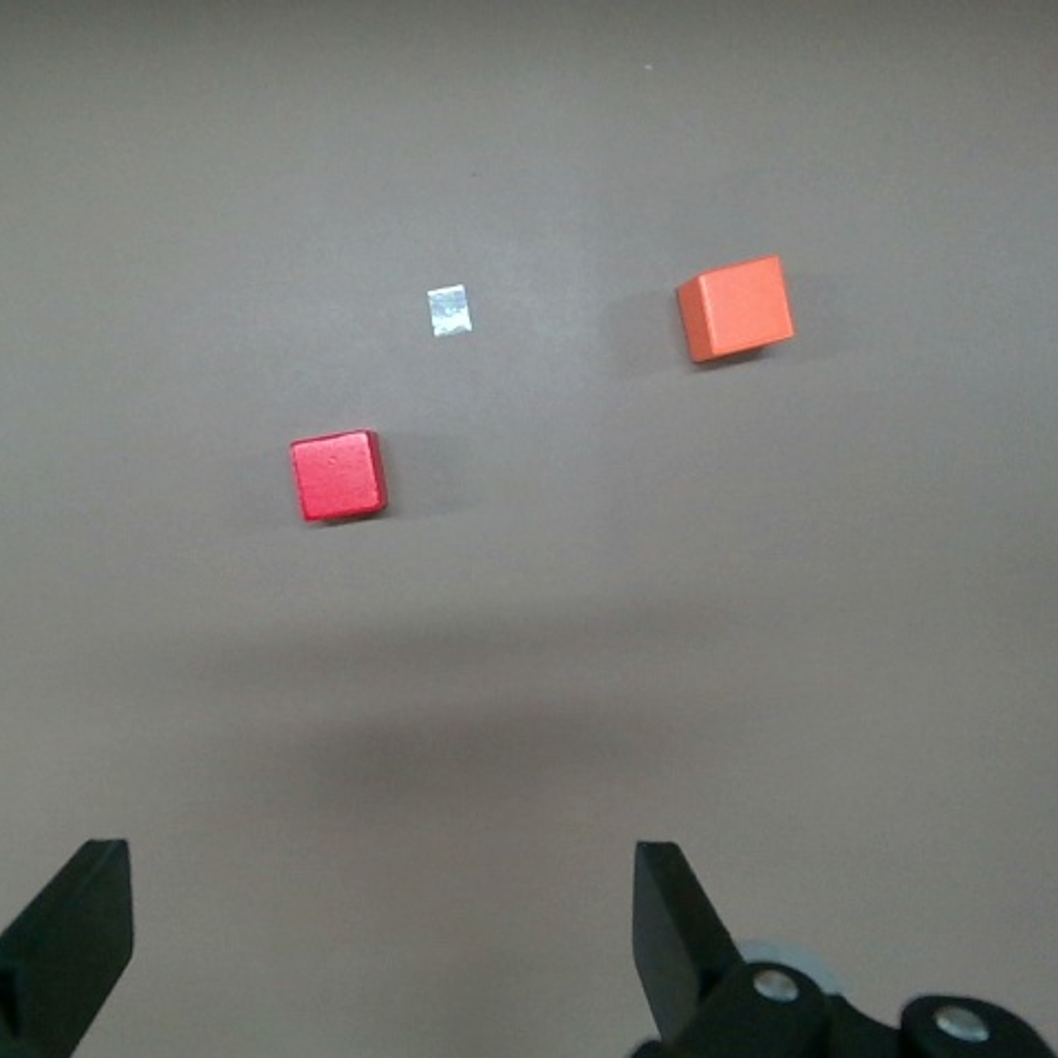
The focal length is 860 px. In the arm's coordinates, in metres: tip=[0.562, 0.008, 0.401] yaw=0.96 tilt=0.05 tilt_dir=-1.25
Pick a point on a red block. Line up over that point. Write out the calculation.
Red block: pixel (340, 477)
Where the gripper would land: (443, 552)
Offset right in the image ≈ -0.061 m
Offset up in the image ≈ 0.054 m
Image right, in the arm's axes = (cos(yaw), sin(yaw)) = (cos(0.96), sin(0.96)) = (0.574, 0.819)
Image up, in the arm's axes = (-sin(yaw), cos(yaw)) = (-0.819, 0.574)
Move = offset right · image right + offset up · image up = -0.061 · (0.574, 0.819) + 0.054 · (-0.819, 0.574) = (-0.079, -0.019) m
New position = tip + move = (0.562, 0.008) + (-0.079, -0.019) = (0.483, -0.011) m
Distance to move = √((-0.079)² + (-0.019)²) = 0.081 m
Already lined up (within 0.02 m)? 0.081 ≥ 0.02, so no
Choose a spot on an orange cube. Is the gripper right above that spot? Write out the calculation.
Orange cube: pixel (735, 309)
Where the gripper would land: (443, 552)
Offset right in the image ≈ 0.176 m
Offset up in the image ≈ 0.149 m
Image right, in the arm's axes = (cos(yaw), sin(yaw)) = (cos(0.96), sin(0.96)) = (0.574, 0.819)
Image up, in the arm's axes = (-sin(yaw), cos(yaw)) = (-0.819, 0.574)
Move = offset right · image right + offset up · image up = 0.176 · (0.574, 0.819) + 0.149 · (-0.819, 0.574) = (-0.021, 0.230) m
New position = tip + move = (0.562, 0.008) + (-0.021, 0.230) = (0.541, 0.238) m
Distance to move = √((-0.021)² + 0.230²) = 0.231 m
Lined up (within 0.02 m)? 0.231 ≥ 0.02, so no
